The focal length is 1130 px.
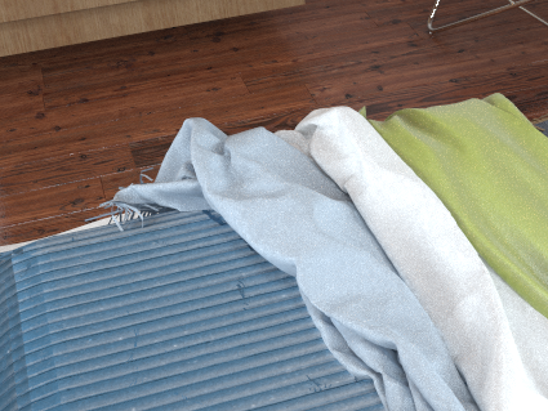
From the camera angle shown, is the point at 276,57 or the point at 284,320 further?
the point at 276,57

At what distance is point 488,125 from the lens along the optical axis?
197cm

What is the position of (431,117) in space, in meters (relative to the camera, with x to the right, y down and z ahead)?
(0.28, -0.16, 2.00)

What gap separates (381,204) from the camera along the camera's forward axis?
182 cm

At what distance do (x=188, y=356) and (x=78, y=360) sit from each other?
0.16m

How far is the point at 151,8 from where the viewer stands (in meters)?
3.08

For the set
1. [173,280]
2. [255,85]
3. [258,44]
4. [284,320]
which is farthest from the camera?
[258,44]

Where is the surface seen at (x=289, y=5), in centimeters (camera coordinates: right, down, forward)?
(4, -57, 318)

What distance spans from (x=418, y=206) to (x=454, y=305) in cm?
21

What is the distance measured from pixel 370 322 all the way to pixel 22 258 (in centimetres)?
65

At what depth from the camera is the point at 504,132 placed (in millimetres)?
1964

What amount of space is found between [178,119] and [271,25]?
604mm

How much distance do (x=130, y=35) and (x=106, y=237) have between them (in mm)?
1561

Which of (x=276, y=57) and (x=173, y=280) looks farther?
(x=276, y=57)

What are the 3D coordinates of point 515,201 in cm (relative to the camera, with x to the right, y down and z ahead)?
(38, -1, 177)

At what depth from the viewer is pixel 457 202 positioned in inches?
69.7

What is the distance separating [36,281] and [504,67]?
1602mm

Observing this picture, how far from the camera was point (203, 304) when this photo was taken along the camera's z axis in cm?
176

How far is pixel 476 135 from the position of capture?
1924mm

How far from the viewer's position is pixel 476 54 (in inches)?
122

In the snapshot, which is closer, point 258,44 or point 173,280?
point 173,280

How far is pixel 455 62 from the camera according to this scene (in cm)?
306

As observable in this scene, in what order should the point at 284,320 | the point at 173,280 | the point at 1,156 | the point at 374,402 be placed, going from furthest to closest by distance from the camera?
the point at 1,156 > the point at 173,280 > the point at 284,320 > the point at 374,402
